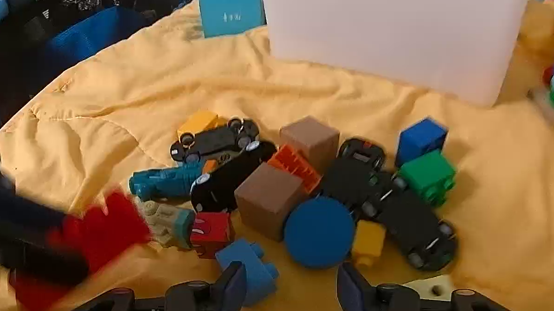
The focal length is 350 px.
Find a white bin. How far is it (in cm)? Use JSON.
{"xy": [390, 12], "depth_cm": 25.6}
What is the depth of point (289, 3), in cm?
29.3
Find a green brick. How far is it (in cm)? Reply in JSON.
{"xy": [429, 174], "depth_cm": 19.0}
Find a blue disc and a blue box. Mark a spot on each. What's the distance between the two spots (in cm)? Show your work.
Blue disc: at (318, 225), depth ≈ 18.5 cm
Blue box: at (230, 2), depth ≈ 37.9 cm
Gap across the image ≈ 26.7 cm
Depth gap = 37.9 − 18.5 = 19.4 cm
Total distance = √(gap across the image² + depth gap²) = √(26.7² + 19.4²) = 33.0 cm
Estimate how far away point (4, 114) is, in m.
0.373
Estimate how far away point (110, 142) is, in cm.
26.2
